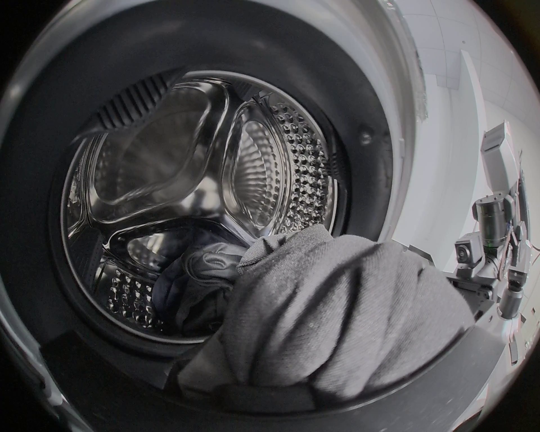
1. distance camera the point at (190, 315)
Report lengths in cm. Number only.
18.9
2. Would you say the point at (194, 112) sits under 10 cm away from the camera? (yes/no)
No
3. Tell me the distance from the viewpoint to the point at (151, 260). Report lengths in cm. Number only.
28.5
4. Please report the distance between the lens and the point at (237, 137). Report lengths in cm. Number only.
30.3
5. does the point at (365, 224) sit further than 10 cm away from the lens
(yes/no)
Yes
